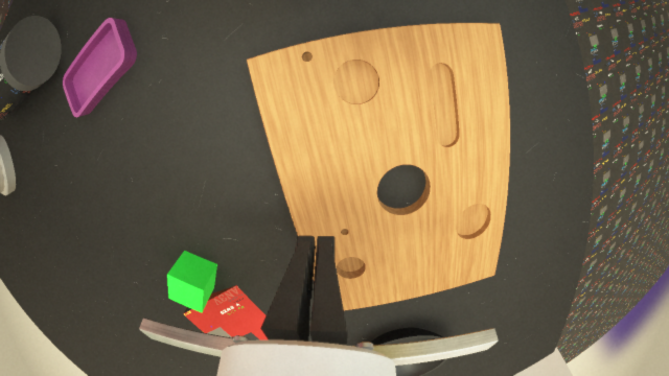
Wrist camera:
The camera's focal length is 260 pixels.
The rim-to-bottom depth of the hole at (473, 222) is 6 mm.
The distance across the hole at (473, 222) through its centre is 30 mm.
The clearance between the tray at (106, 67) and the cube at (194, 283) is 145 mm.
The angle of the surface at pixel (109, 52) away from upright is 90 deg.
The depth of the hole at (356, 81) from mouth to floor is 3 mm.
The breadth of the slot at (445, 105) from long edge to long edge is 15 mm.
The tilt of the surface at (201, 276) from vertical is 0 deg.
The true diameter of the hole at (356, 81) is 25 mm.
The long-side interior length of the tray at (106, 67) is 74 mm.
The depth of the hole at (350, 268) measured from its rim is 8 mm.
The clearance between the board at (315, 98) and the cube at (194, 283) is 79 mm.
